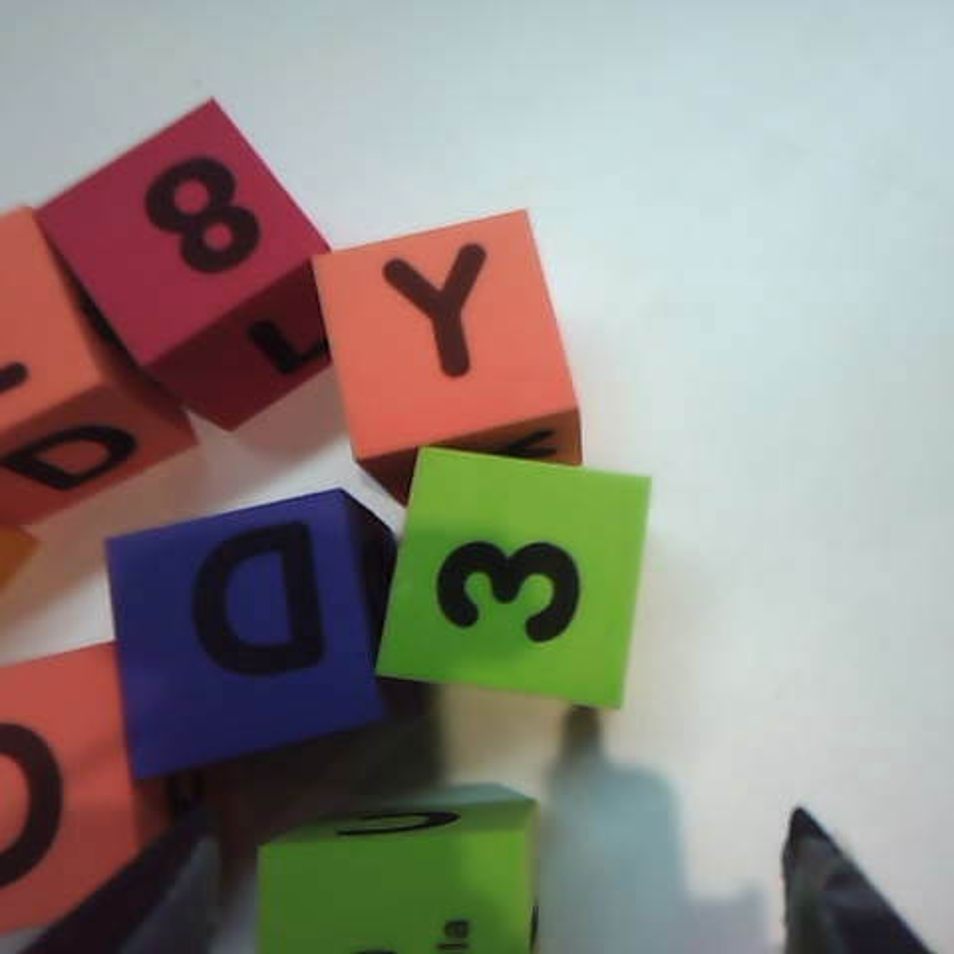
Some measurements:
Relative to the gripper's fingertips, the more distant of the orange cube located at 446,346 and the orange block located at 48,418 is the orange block.
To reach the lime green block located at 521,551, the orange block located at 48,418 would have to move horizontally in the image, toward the right.
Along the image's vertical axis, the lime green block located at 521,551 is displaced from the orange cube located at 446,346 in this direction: down.
